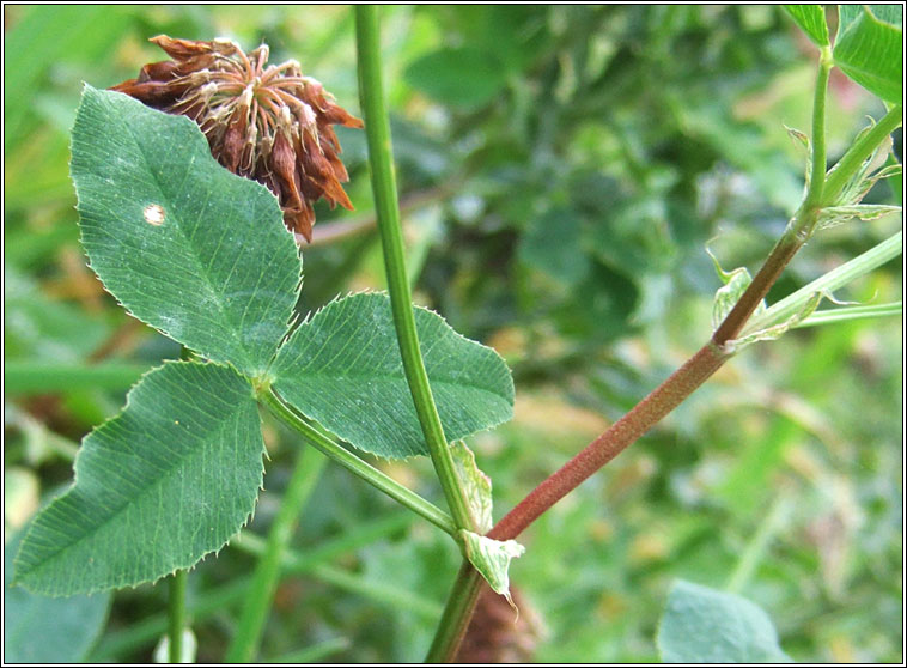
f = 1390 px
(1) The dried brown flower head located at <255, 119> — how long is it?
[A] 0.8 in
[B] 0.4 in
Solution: A
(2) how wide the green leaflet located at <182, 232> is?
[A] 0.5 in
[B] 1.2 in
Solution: A
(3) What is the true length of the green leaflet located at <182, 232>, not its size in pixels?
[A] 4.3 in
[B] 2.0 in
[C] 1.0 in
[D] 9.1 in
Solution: C
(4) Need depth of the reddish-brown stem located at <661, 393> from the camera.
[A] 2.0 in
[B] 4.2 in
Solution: B
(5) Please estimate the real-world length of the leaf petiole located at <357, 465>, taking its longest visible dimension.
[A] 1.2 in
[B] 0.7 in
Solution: B
